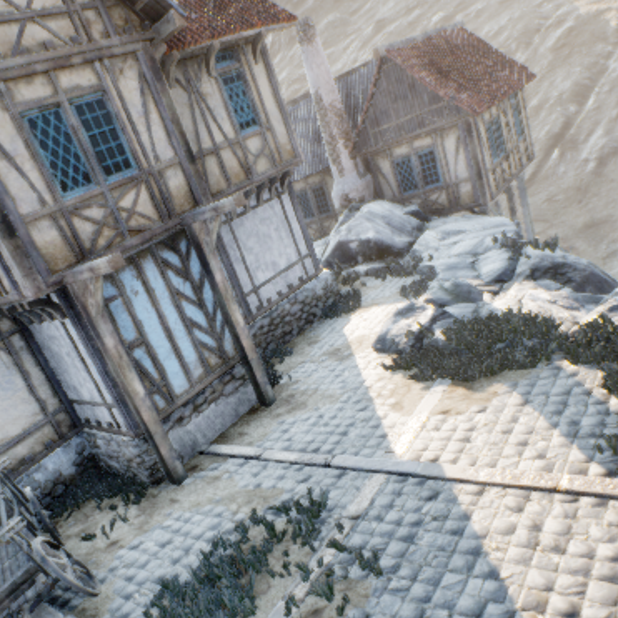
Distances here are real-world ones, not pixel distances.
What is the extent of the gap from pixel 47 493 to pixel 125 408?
2.65 meters

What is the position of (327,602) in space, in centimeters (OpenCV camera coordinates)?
(20, 325, 562)

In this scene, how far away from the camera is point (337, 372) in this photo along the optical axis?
11319mm

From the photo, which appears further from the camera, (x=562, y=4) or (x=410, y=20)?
(x=410, y=20)

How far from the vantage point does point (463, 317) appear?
10.5 meters

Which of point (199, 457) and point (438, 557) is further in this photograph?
point (199, 457)

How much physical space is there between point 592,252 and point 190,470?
3343 centimetres

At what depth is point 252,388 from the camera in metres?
11.1

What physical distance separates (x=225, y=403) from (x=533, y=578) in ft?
21.6

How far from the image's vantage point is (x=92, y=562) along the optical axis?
7545mm

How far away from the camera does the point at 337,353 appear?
40.2 feet

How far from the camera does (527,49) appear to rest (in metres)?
58.3

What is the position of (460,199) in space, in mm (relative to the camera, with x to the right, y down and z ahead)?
(5231, -3783, 20862)

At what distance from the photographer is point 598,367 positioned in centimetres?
847

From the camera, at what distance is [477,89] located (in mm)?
20736

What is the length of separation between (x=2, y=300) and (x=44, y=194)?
1.89m

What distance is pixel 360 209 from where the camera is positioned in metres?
20.0

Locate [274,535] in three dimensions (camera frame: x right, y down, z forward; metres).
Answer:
(-0.48, 3.06, 6.87)

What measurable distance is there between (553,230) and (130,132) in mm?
35361

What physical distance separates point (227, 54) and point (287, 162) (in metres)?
2.74

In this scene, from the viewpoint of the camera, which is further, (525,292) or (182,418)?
(525,292)

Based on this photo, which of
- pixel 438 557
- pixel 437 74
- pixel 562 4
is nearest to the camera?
pixel 438 557

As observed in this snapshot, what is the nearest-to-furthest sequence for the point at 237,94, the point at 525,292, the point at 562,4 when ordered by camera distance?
1. the point at 525,292
2. the point at 237,94
3. the point at 562,4
